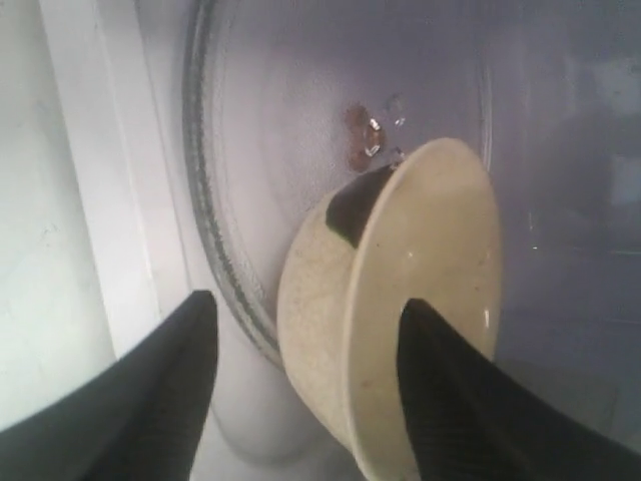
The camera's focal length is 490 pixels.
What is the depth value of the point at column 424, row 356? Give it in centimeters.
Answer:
11.0
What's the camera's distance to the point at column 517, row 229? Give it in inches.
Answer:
16.2
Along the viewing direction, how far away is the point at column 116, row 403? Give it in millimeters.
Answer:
74
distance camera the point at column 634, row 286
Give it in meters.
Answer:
0.366
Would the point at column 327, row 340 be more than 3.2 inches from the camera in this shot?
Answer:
Yes.
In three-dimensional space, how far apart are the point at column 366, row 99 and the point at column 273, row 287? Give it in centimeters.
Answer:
11.8
